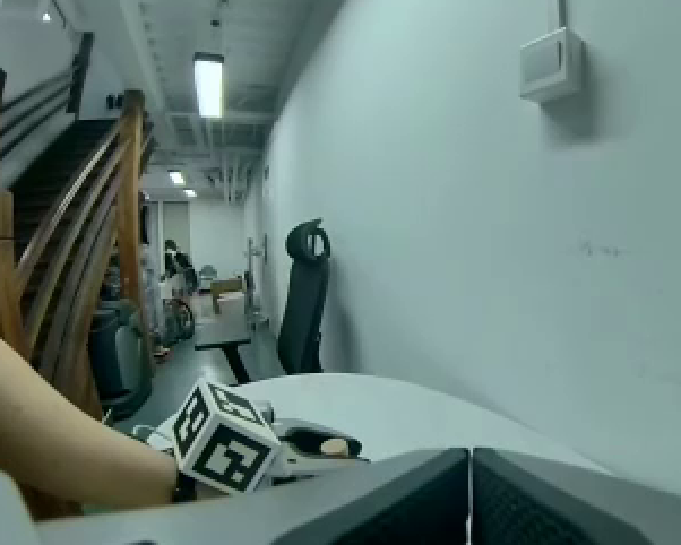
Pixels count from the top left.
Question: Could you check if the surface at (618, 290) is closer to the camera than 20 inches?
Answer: Yes.

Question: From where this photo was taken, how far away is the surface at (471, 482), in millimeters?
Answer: 90 millimeters.

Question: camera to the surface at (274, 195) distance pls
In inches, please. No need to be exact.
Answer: 124 inches.

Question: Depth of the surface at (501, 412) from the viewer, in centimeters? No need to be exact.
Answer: 55 centimeters.

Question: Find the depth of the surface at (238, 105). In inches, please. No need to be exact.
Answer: 136 inches.

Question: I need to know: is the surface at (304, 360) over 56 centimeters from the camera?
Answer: Yes.

